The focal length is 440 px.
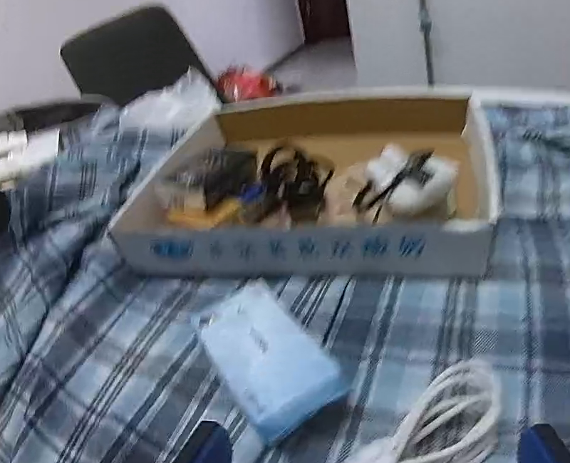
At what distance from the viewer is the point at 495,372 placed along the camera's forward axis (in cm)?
17.5

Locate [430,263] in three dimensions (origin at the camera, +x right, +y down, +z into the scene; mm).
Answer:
(78, 17, 226)

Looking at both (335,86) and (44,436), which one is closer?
(44,436)

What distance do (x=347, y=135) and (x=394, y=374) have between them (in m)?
0.252

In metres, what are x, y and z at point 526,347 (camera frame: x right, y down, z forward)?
(0.114, 0.053, 0.180)

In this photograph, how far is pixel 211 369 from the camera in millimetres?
219

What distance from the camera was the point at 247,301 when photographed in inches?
8.29

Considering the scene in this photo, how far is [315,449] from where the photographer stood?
168 mm

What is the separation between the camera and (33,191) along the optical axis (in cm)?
37.4

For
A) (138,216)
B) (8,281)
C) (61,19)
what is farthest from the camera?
(61,19)

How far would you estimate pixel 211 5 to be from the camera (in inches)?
107.03

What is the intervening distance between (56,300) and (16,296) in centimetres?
5.6

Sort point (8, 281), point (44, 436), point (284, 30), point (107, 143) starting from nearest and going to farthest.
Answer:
point (44, 436) < point (8, 281) < point (107, 143) < point (284, 30)

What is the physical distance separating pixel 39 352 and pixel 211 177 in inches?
6.80

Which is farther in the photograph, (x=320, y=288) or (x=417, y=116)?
(x=417, y=116)

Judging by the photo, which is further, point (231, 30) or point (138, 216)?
point (231, 30)

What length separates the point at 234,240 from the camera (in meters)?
0.251

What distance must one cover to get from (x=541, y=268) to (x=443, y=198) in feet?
0.232

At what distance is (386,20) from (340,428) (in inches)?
55.20

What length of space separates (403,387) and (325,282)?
0.277 feet

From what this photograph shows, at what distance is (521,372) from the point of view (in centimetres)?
17.1

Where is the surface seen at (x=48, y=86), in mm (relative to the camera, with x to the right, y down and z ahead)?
(-1074, -679, 1682)

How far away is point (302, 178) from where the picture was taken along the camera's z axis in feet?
0.940
